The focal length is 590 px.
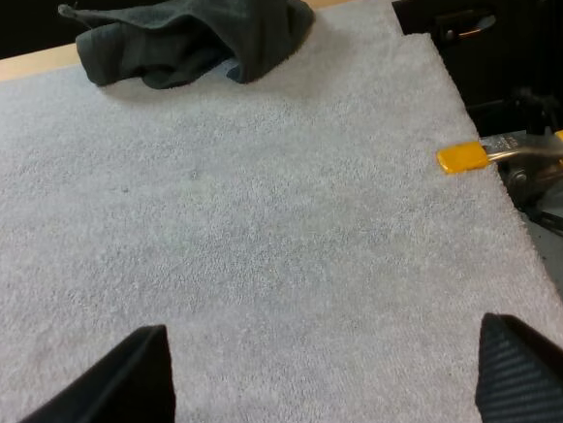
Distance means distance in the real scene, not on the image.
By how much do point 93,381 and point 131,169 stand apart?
1.548 ft

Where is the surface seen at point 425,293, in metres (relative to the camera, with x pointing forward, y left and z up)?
(0.388, -0.095, -0.054)

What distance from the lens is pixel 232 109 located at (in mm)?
578

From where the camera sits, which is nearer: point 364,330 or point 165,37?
point 364,330

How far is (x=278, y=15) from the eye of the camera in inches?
23.84

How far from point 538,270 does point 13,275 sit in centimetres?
39.0

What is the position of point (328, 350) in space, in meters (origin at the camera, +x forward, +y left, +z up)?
(0.371, -0.029, -0.088)

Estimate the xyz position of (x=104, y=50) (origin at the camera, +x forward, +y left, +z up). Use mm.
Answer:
(597, 175, 159)

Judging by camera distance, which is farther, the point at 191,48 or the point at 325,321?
the point at 191,48

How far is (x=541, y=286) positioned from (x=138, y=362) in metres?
0.340

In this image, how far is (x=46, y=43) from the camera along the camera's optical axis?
0.755 meters

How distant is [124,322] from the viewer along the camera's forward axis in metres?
0.418

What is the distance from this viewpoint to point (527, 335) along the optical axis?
10.1 centimetres

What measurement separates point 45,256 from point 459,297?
1.057ft

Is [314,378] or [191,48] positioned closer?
[314,378]

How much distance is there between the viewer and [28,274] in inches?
18.53

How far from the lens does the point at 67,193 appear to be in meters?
0.532

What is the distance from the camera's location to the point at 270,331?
39.0 centimetres

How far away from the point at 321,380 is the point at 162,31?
1.253 feet

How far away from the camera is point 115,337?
410mm

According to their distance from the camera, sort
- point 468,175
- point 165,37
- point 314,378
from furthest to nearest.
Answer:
point 165,37
point 468,175
point 314,378

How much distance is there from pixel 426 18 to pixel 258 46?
0.190 m

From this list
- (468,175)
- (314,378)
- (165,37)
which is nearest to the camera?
(314,378)
